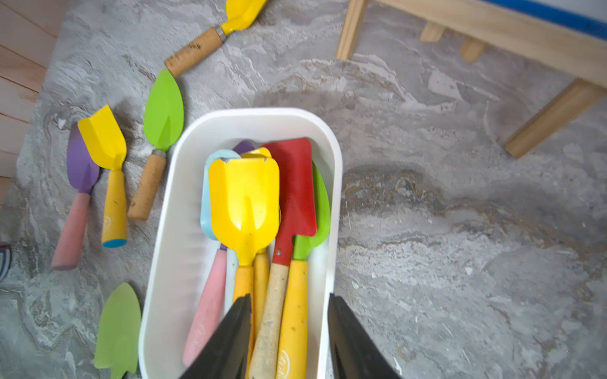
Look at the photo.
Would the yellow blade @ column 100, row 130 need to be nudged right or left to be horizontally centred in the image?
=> right
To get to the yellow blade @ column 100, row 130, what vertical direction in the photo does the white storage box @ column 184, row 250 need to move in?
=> up
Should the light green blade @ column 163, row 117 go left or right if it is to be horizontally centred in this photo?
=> right
